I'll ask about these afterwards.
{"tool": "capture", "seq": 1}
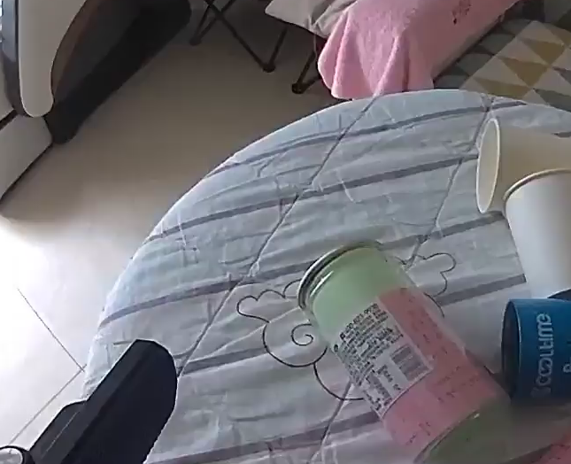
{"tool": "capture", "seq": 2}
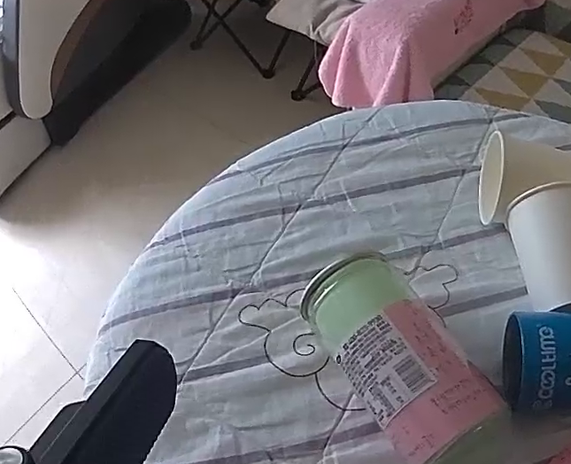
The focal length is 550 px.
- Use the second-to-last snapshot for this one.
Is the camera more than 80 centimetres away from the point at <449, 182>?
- No
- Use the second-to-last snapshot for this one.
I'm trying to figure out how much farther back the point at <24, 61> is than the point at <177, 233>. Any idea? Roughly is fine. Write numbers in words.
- Ninety-four centimetres
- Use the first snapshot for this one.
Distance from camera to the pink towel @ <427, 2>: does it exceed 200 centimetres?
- No
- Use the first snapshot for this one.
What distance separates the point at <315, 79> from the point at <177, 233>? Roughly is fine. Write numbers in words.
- One hundred thirty-six centimetres
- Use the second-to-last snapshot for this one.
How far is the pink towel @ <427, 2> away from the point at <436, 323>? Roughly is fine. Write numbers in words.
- Eighty centimetres
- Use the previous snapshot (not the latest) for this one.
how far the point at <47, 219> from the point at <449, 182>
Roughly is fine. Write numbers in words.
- One hundred thirty-six centimetres
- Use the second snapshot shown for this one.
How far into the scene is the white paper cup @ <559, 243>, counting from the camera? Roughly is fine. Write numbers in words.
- Thirty-two centimetres
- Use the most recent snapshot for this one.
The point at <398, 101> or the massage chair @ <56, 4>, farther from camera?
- The massage chair @ <56, 4>
